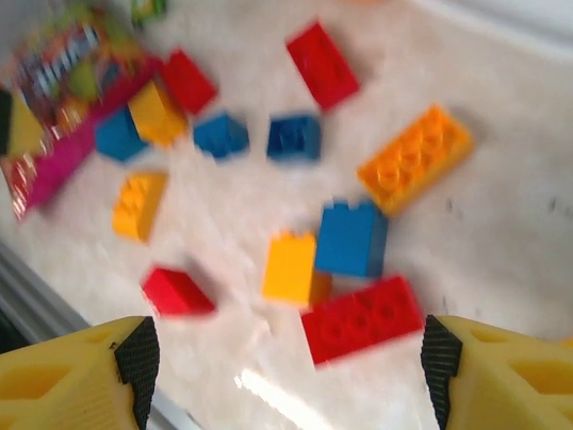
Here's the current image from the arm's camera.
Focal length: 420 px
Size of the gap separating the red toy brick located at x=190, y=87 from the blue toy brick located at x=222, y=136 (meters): 0.04
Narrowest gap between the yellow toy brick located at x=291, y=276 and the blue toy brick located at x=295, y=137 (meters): 0.05
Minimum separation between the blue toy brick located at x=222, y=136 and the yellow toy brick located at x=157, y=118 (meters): 0.04
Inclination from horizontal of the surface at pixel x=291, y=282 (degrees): 1
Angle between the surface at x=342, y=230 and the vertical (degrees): 89
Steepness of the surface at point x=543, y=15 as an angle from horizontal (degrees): 0
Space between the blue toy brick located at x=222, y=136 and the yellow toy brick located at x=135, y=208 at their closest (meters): 0.05
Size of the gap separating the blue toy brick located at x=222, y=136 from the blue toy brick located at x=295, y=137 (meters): 0.03
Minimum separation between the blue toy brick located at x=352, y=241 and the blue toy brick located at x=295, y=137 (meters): 0.04
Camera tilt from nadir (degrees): 32
